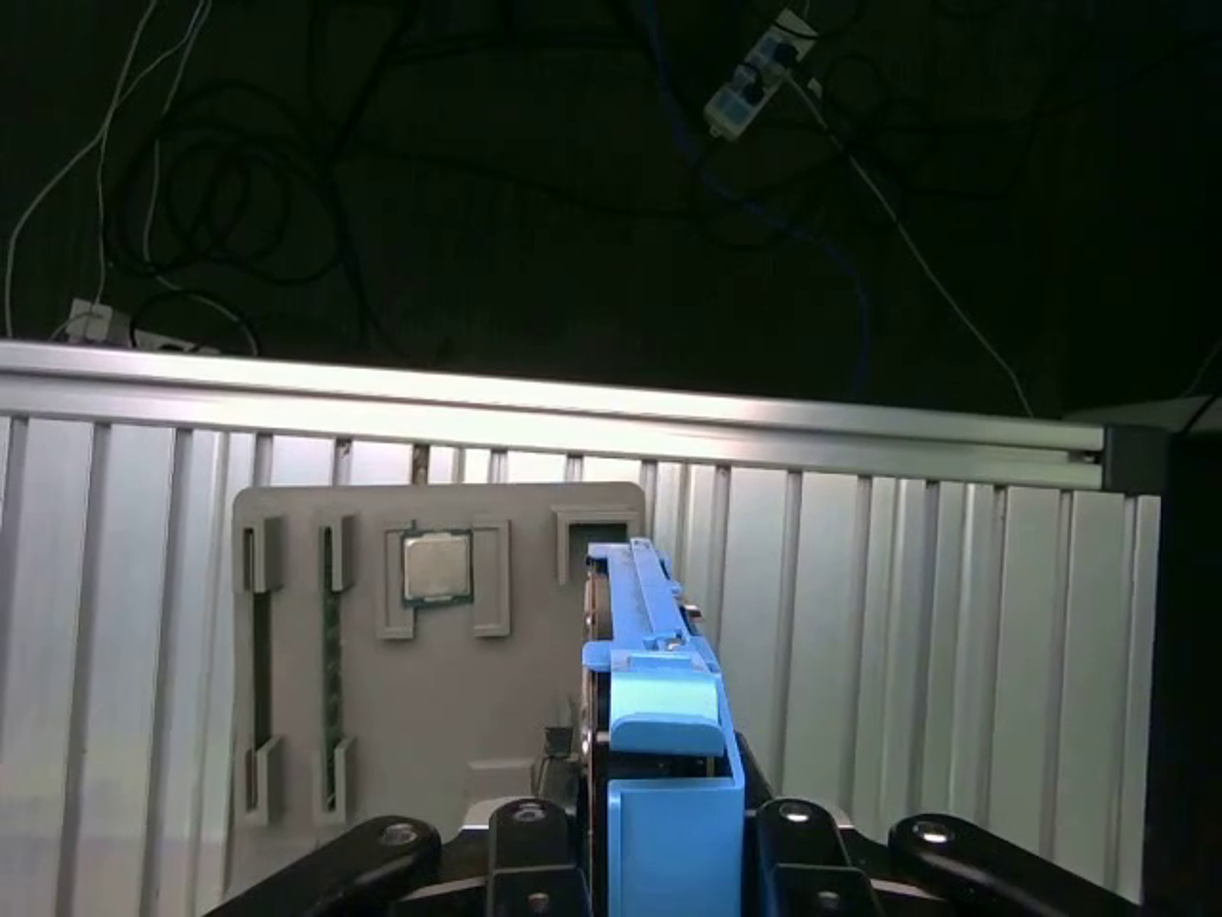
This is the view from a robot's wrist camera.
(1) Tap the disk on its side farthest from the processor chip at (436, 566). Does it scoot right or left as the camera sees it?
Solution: left
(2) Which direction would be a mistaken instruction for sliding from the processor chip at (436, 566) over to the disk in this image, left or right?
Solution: left
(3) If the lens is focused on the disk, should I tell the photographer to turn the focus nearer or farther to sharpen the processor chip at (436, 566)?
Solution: farther
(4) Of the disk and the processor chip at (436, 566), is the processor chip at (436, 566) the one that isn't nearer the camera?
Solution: yes
